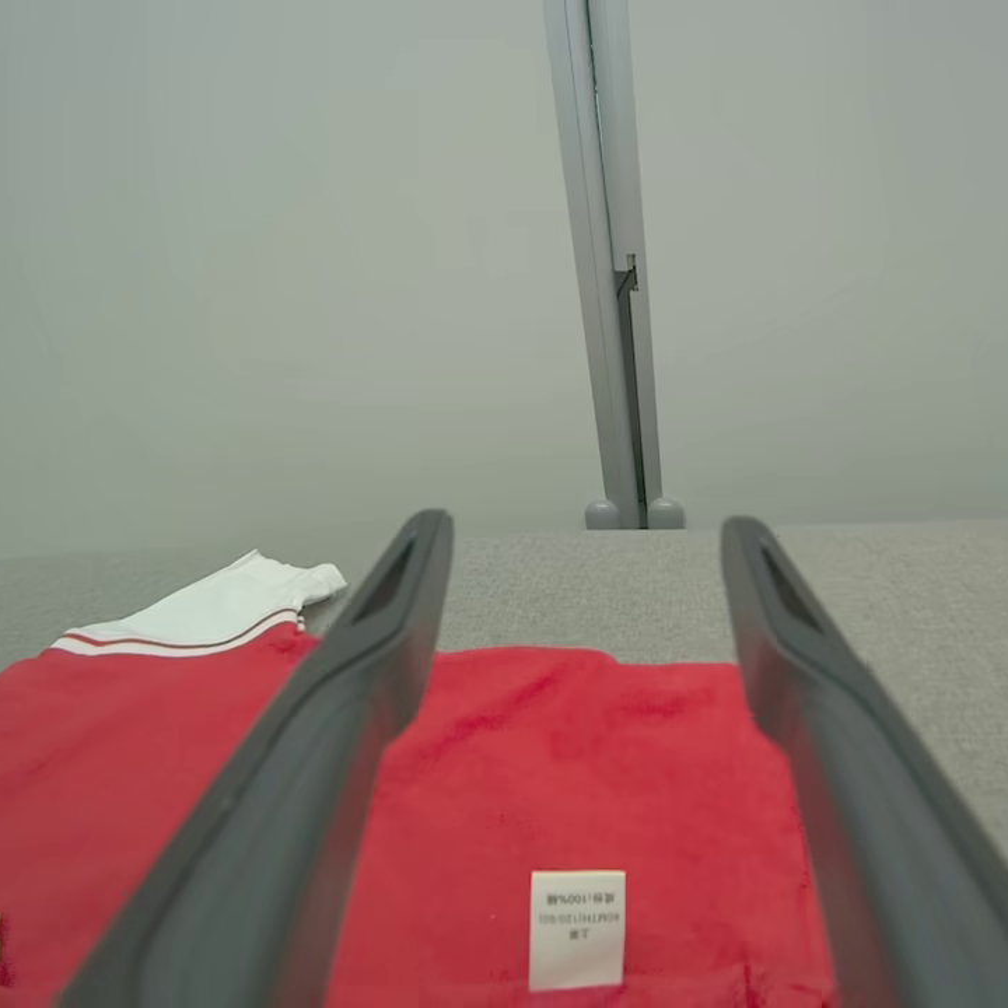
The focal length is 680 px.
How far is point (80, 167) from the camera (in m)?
0.682
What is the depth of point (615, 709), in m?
0.274
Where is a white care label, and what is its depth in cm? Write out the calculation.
Position in the image: (576, 898)
Opposite edges: (529, 931), (623, 931)
Size in pixels = 623 − 529 = 94 px
Real size ≈ 2.5 cm
Depth = focal length × real size ÷ size in pixels = 680 × 2.5 ÷ 94 = 18.1 cm
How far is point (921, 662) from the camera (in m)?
0.299
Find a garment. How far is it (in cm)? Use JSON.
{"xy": [576, 760], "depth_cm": 26.3}
